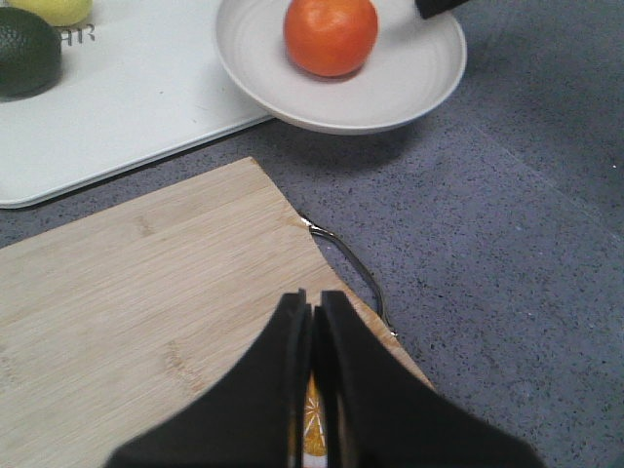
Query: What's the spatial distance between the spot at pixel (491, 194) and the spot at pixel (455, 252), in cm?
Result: About 7.5 centimetres, straight-line.
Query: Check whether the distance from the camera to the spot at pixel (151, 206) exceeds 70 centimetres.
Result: no
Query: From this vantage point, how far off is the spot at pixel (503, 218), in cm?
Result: The depth is 38.7 centimetres.
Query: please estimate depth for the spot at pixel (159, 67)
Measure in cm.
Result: It's roughly 45.7 centimetres from the lens.
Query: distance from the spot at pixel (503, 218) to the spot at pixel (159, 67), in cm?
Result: About 33.9 centimetres.
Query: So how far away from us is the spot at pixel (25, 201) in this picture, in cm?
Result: I'd estimate 33.4 centimetres.
